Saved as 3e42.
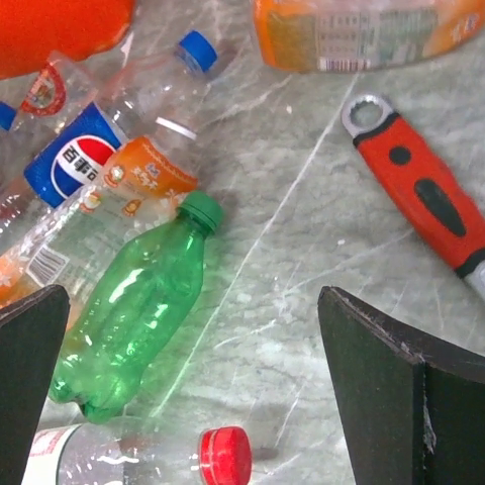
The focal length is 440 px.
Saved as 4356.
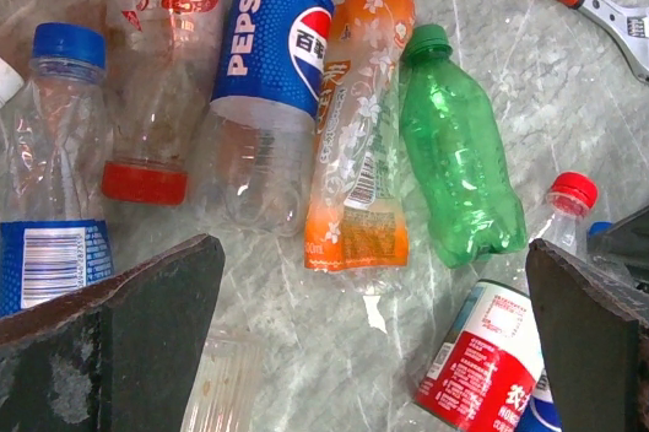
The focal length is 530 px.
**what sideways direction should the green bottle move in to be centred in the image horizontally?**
left

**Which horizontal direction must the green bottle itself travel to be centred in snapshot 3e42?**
right

